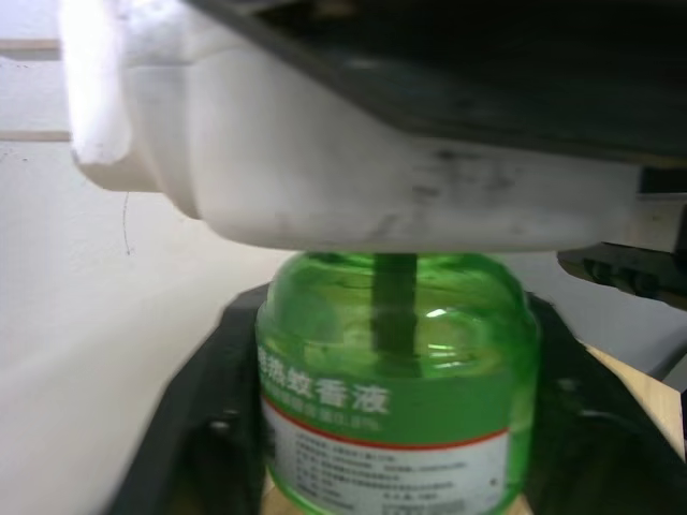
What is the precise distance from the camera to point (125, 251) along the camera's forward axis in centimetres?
25.6

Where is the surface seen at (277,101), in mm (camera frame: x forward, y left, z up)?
(46, 7, 17)

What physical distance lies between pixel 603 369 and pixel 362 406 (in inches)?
1.60

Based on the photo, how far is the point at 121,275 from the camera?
26.2 cm

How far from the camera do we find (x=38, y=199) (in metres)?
0.203

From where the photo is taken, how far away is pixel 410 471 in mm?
55

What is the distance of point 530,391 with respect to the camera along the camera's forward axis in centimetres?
6.3

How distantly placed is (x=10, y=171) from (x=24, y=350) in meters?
0.104

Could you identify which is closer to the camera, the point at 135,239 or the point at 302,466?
the point at 302,466

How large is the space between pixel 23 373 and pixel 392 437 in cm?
26.8

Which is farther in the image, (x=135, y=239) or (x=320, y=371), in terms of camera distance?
(x=135, y=239)

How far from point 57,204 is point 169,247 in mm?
78

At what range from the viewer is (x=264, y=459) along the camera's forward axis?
0.218 ft

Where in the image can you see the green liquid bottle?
(395, 374)

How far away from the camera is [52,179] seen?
8.06 inches

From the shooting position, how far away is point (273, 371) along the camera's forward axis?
61mm

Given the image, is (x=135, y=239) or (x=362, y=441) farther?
(x=135, y=239)

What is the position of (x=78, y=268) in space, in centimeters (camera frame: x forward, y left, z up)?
(23.7, 15.0, -0.7)
